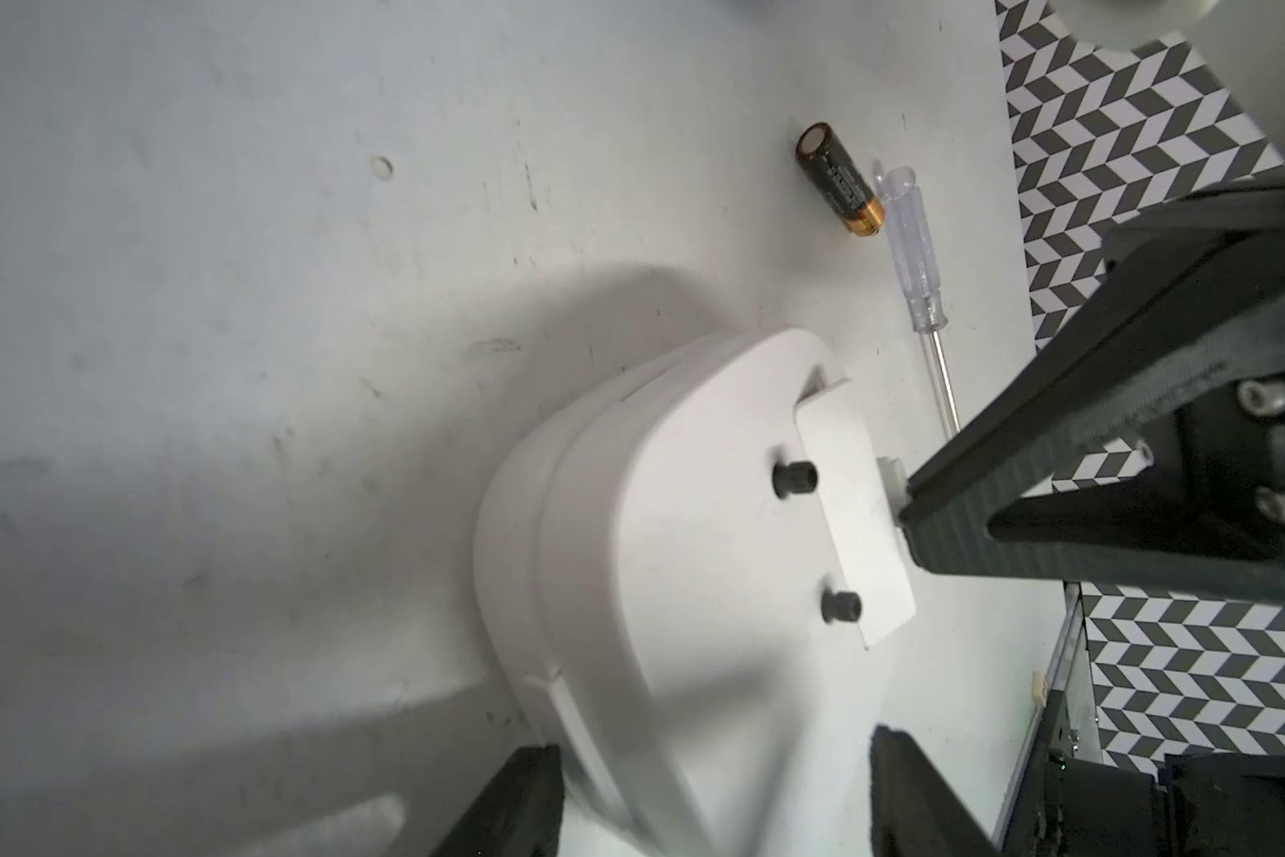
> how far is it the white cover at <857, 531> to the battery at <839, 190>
It comes to 14.1 cm.
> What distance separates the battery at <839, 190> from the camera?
The battery at <839, 190> sits about 21.4 cm away.
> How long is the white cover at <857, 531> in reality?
Around 5.8 cm long.
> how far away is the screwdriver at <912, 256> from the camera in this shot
Depth: 27.3 cm.
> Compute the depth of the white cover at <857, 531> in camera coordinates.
Roughly 12.7 cm from the viewpoint.
